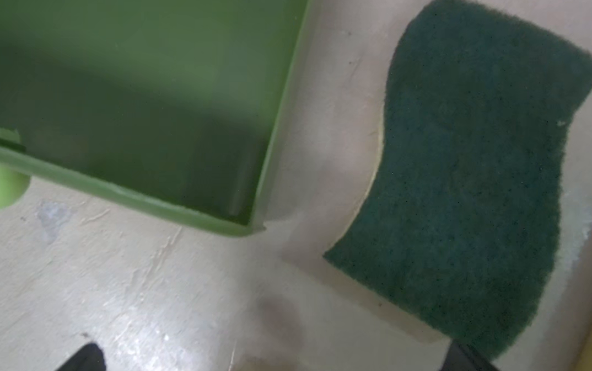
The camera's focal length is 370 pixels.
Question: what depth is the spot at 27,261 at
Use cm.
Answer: The camera is 16.1 cm from the spot at 27,261.

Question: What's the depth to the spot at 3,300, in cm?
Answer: 16.0 cm from the camera.

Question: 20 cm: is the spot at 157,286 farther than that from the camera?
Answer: Nope

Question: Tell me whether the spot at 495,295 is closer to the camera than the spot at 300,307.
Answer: Yep

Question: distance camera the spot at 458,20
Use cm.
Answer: The spot at 458,20 sits about 14.6 cm away.

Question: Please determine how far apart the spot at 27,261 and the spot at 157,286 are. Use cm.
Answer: 6.1 cm

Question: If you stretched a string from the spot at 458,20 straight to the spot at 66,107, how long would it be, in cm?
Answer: 17.3 cm or so.

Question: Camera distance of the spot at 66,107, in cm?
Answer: Approximately 16.4 cm.

